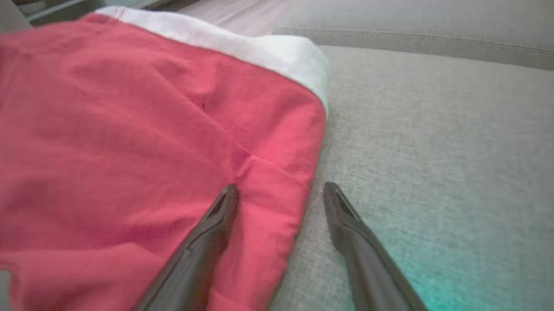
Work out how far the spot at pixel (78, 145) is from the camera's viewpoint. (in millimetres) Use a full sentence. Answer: The camera is separated from the spot at pixel (78, 145) by 92 millimetres.
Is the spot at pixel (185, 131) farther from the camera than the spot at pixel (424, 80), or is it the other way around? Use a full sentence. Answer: Checking the spot at pixel (185, 131) against the spot at pixel (424, 80), the farther from the camera turns out to be the spot at pixel (424, 80).
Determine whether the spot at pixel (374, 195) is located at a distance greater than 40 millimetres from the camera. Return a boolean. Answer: true
